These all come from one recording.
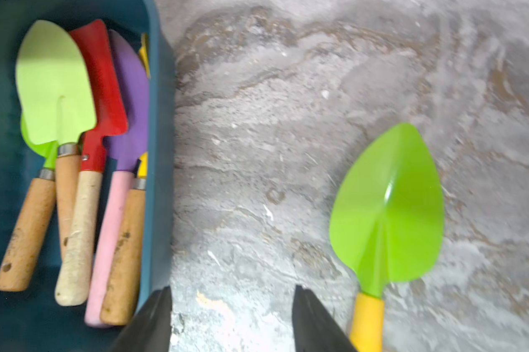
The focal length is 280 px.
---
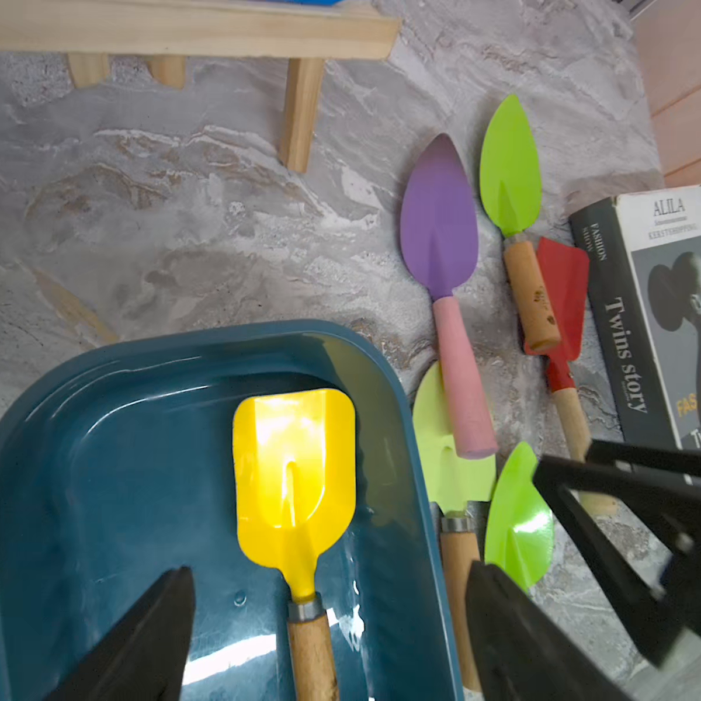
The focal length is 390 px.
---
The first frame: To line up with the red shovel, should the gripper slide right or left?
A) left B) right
A) left
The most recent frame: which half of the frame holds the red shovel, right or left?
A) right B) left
A) right
